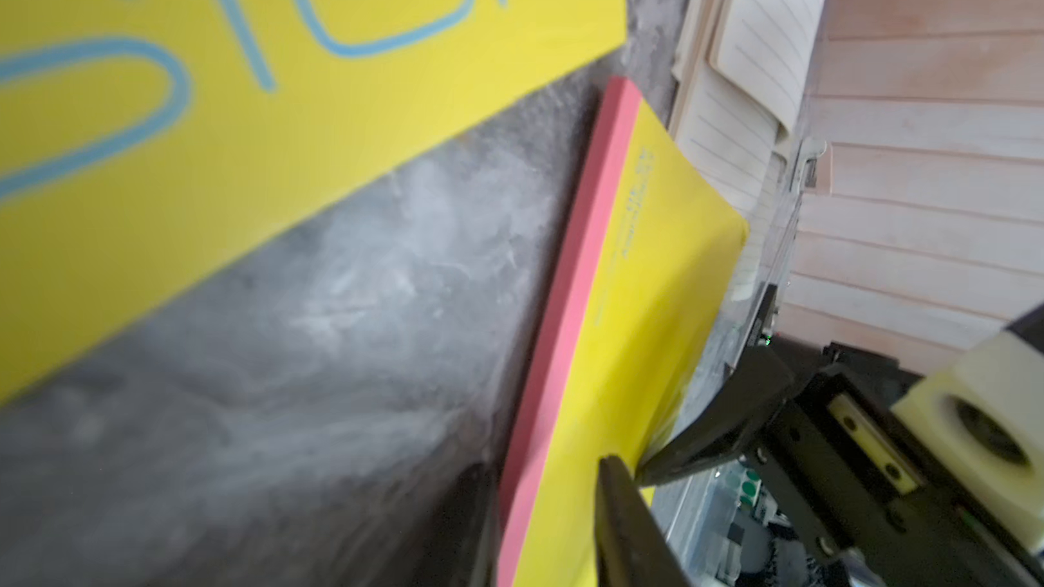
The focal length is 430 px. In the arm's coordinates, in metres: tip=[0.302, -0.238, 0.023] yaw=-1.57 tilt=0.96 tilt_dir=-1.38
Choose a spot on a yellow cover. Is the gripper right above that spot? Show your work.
Yellow cover: pixel (228, 20)
Where the gripper would land: (527, 465)
Gap right in the picture ~ -0.045 m
Gap up in the picture ~ 0.082 m
Picture right, in the arm's axes = (cos(yaw), sin(yaw)) = (cos(-1.57), sin(-1.57)) = (0.001, -1.000)
Picture up, in the arm's axes = (-sin(yaw), cos(yaw)) = (1.000, 0.001)
Move = gap right * picture right + gap up * picture up = -0.045 * (0.001, -1.000) + 0.082 * (1.000, 0.001) = (0.082, 0.045) m
New position = tip + move = (0.302, -0.238) + (0.082, 0.045) = (0.384, -0.193) m
Length of the move = sqrt(0.082**2 + 0.045**2) = 0.094 m
Lined up (within 0.02 m)? 0.094 >= 0.02, so no
